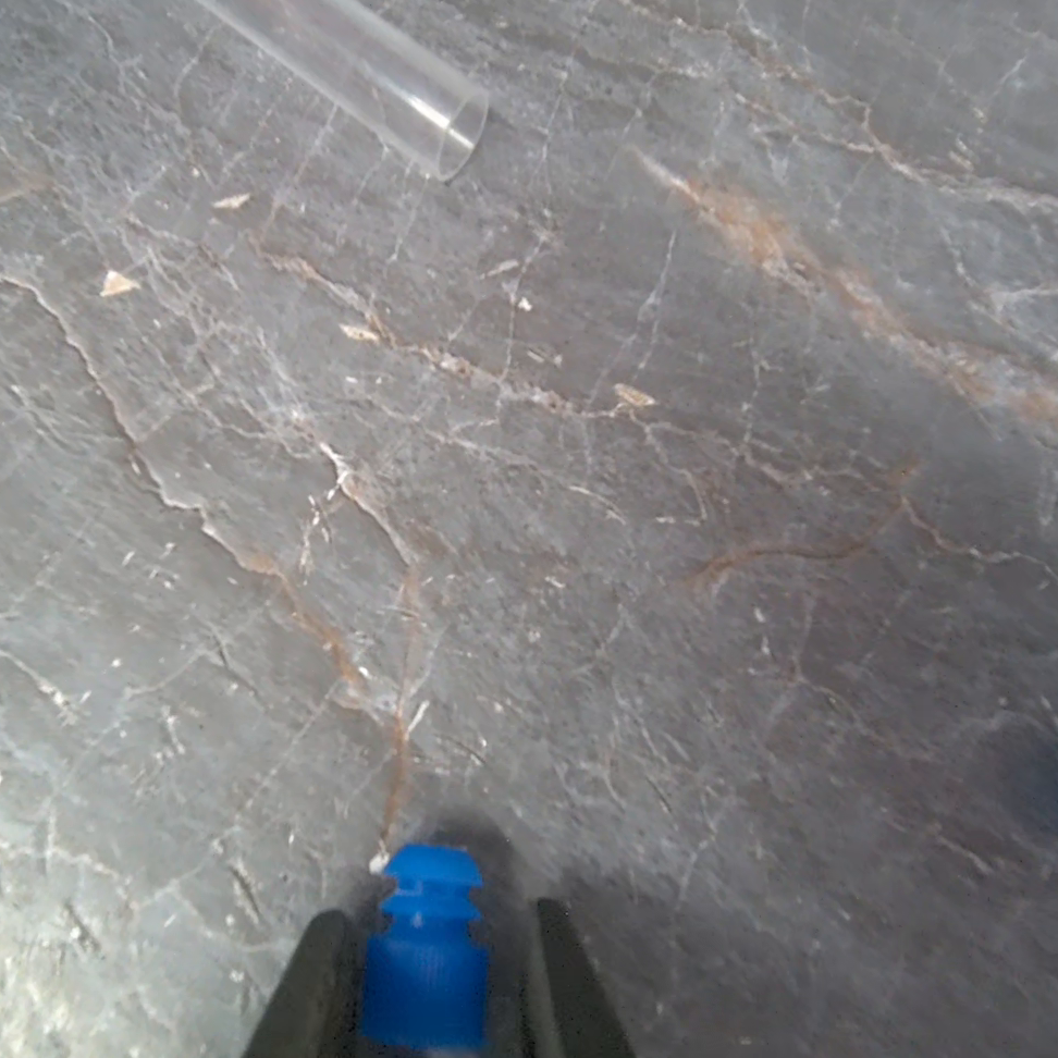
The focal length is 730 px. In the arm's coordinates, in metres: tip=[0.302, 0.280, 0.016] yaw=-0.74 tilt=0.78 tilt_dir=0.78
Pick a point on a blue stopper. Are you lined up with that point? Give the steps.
Blue stopper: at (427, 967)
Spot straight below the gripper: (433, 971)
Error right in the picture: about -0.001 m
Error up in the picture: about 0.001 m
Picture right, in the arm's axes = (cos(yaw), sin(yaw)) = (cos(-0.74), sin(-0.74)) = (0.738, -0.674)
Picture up, in the arm's axes = (-sin(yaw), cos(yaw)) = (0.674, 0.738)
Move = error right * picture right + error up * picture up = -0.001 * (0.738, -0.674) + 0.001 * (0.674, 0.738) = (0.000, 0.001) m
Target = tip + move = (0.302, 0.280) + (0.000, 0.001) = (0.302, 0.281) m
Length of the move = sqrt(0.000^2 + 0.001^2) = 0.001 m
Lined up (within 0.02 m)? 0.001 < 0.02, so yes
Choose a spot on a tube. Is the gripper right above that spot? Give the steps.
Tube: at (383, 77)
Spot straight below the gripper: (433, 971)
Error right in the picture: about -0.010 m
Error up in the picture: about 0.140 m
Picture right, in the arm's axes = (cos(yaw), sin(yaw)) = (cos(-0.74), sin(-0.74)) = (0.738, -0.674)
Picture up, in the arm's axes = (-sin(yaw), cos(yaw)) = (0.674, 0.738)
Move = error right * picture right + error up * picture up = -0.010 * (0.738, -0.674) + 0.140 * (0.674, 0.738) = (0.087, 0.110) m
Target = tip + move = (0.302, 0.280) + (0.087, 0.110) = (0.389, 0.390) m
Length of the move = sqrt(0.087^2 + 0.110^2) = 0.140 m
Lined up (within 0.02 m)? 0.140 >= 0.02, so no
